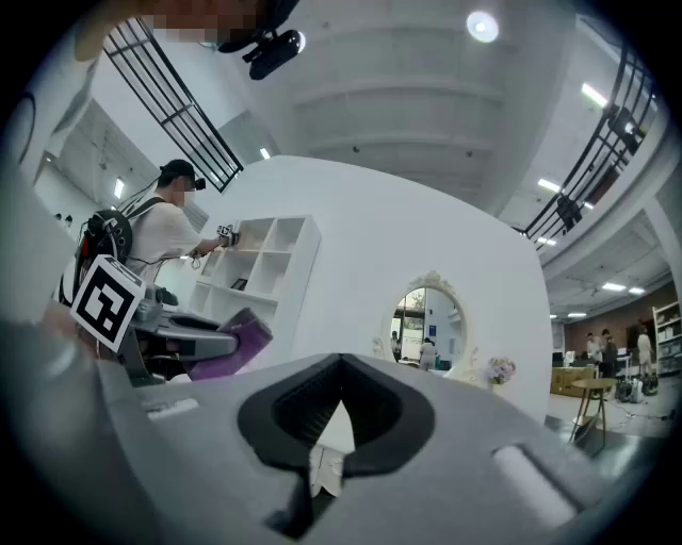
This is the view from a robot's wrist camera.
<question>Report the depth value at the spot at pixel (204,229). (Unit: m)</question>
<answer>1.9 meters</answer>
<question>What distance is the spot at pixel (205,299) from the camera at in m?</question>
<answer>1.1 meters</answer>
<question>Let me know whether the spot at pixel (250,263) is farther from the camera than 0.53 meters.</question>
<answer>yes</answer>
<question>The spot at pixel (295,251) is how far from the camera in m?</question>
<answer>1.0 meters</answer>
<question>From the camera, how far is the spot at pixel (304,137) in m?</question>
<answer>4.0 meters</answer>
<question>Which object has the greater depth, the spot at pixel (197,284) or the spot at pixel (280,147)?</question>
<answer>the spot at pixel (280,147)</answer>
<question>how far the spot at pixel (250,263) from the spot at pixel (205,299)
(Unit: m)</question>
<answer>0.5 meters</answer>
